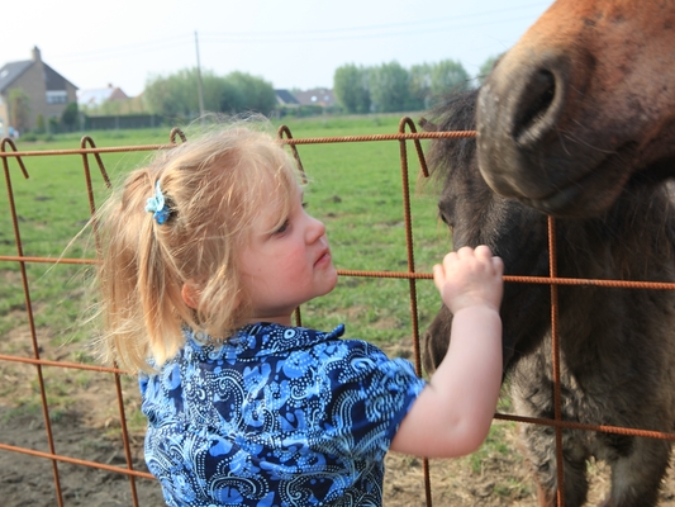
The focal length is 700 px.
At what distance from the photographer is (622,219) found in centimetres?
244

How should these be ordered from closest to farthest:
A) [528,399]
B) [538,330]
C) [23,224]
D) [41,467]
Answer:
[538,330] < [528,399] < [41,467] < [23,224]

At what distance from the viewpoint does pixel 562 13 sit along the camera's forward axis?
1.36 meters

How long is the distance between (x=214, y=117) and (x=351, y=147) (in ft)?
100

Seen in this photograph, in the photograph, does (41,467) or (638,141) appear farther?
(41,467)

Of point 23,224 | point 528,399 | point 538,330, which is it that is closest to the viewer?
point 538,330

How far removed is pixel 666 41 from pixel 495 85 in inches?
12.5

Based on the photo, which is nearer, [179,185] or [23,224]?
[179,185]

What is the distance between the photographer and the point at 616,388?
2662 mm

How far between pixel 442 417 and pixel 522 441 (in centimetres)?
188

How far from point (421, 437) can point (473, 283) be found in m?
0.36

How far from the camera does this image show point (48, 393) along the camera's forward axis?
491 cm

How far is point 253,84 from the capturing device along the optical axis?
72295 millimetres

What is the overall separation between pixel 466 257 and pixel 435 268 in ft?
0.25

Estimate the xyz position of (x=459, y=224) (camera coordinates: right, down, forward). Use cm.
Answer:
(42, -10, 244)

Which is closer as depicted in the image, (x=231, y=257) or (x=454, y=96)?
(x=231, y=257)

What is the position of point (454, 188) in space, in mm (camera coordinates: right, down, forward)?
(419, -235, 2508)

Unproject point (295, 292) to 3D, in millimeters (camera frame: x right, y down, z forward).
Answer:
(-89, 82, 1490)

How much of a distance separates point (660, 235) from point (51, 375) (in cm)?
439

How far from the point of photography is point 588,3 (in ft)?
4.40

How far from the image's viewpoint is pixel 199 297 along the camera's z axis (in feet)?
4.97

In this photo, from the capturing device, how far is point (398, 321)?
5958 millimetres

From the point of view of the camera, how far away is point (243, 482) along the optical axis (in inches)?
54.6
